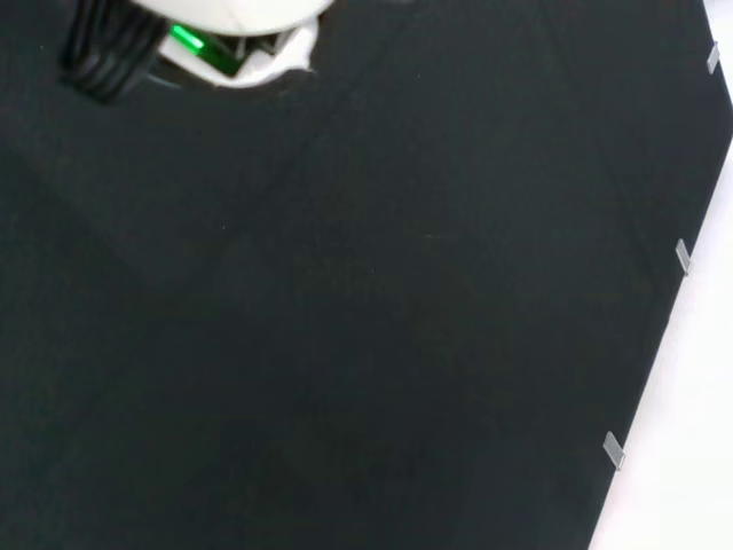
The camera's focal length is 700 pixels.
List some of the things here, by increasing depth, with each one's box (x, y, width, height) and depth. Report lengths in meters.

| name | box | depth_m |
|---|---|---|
| gray tape piece | [604, 432, 21, 39] | 0.711 |
| gray tape piece | [676, 238, 16, 38] | 0.834 |
| gray tape piece | [707, 41, 13, 33] | 0.891 |

